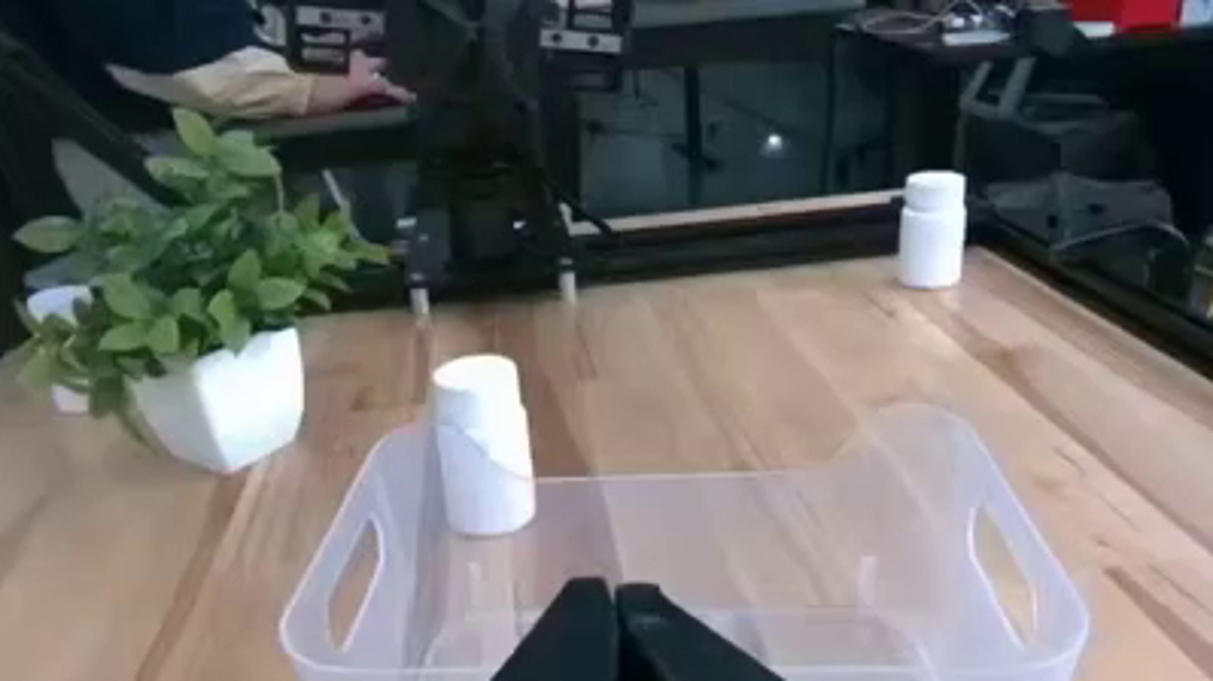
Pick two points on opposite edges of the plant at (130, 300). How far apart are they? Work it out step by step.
Physical size: about 14.9 cm
Endpoints: (28, 378), (280, 188)
Apparent size = sqrt((280 - 28)^2 + (378 - 188)^2) = 316 px
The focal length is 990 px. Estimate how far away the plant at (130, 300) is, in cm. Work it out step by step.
Depth = focal length * physical size / apparent size = 990 * 14.9 / 316 = 46.7 cm
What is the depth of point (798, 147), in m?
3.131
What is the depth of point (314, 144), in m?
1.179
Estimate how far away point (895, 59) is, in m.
2.477
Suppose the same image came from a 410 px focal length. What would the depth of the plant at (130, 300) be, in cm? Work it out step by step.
Depth = focal length * physical size / apparent size = 410 * 14.9 / 316 = 19.3 cm
